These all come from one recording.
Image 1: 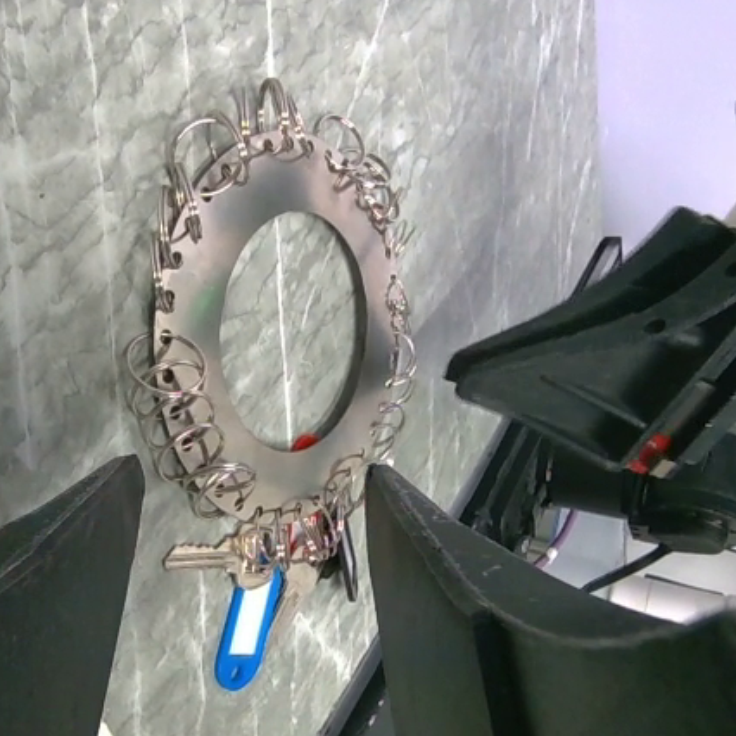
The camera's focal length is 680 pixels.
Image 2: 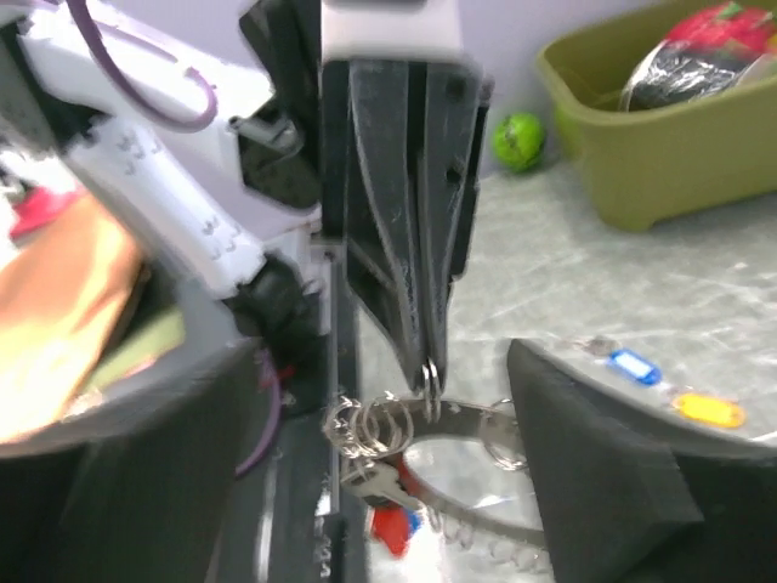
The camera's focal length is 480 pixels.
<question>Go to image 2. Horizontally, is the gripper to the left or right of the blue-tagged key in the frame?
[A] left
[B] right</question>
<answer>[A] left</answer>
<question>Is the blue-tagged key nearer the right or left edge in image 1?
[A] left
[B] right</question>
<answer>[A] left</answer>
